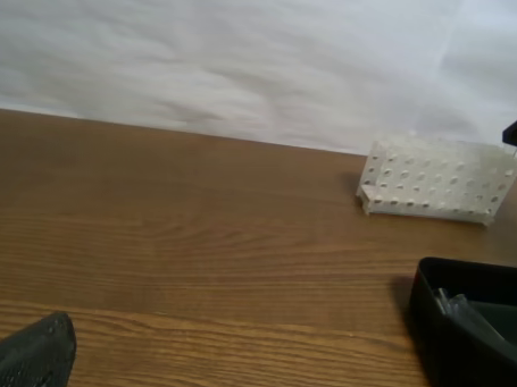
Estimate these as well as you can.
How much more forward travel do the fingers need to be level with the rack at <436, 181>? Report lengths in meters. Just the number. 0.370
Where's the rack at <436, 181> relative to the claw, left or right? right
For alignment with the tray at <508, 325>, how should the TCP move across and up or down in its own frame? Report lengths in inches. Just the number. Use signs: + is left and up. (-9.0, -7.2)
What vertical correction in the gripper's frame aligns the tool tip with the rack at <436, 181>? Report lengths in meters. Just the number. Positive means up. -0.111
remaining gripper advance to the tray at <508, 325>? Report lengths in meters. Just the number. 0.198
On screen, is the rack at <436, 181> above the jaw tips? yes
